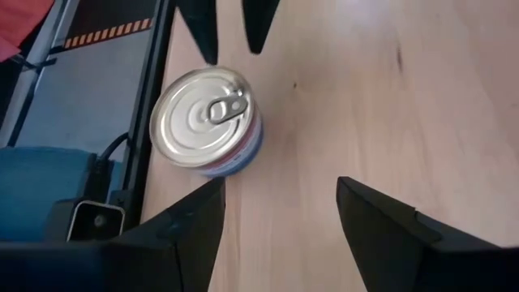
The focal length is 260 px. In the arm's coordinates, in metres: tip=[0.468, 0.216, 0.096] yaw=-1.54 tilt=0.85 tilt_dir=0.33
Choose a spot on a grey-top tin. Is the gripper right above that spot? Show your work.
Grey-top tin: at (199, 128)
Going straight down, the gripper lands at: (315, 225)
Gap right in the picture ≈ -0.072 m
Gap up in the picture ≈ 0.064 m
Picture right, in the arm's axes = (cos(yaw), sin(yaw)) = (cos(-1.54), sin(-1.54)) = (0.031, -1.000)
Picture up, in the arm's axes = (-sin(yaw), cos(yaw)) = (1.000, 0.031)
Move = gap right * picture right + gap up * picture up = -0.072 * (0.031, -1.000) + 0.064 * (1.000, 0.031) = (0.062, 0.074) m
New position = tip + move = (0.468, 0.216) + (0.062, 0.074) = (0.530, 0.290) m
Distance to move = sqrt(0.062^2 + 0.074^2) = 0.097 m
Lined up (within 0.02 m)? 0.097 >= 0.02, so no
